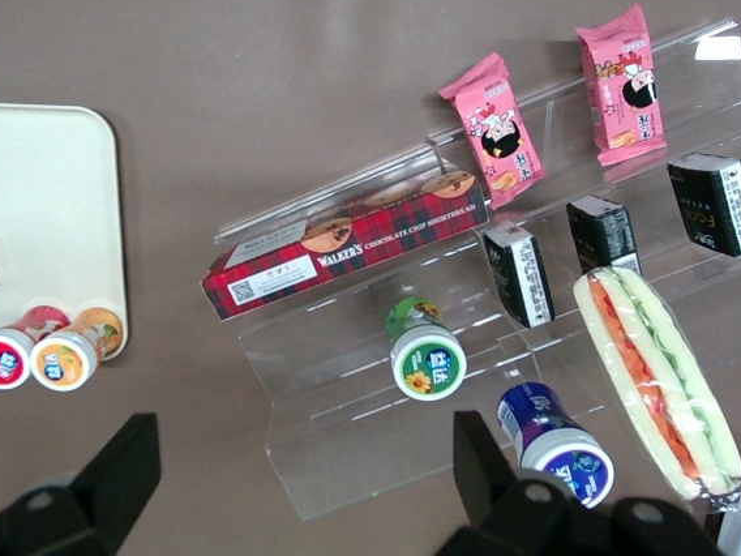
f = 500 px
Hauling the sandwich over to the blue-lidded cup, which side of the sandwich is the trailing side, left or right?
right
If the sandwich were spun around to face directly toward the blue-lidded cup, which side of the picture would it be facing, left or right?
left
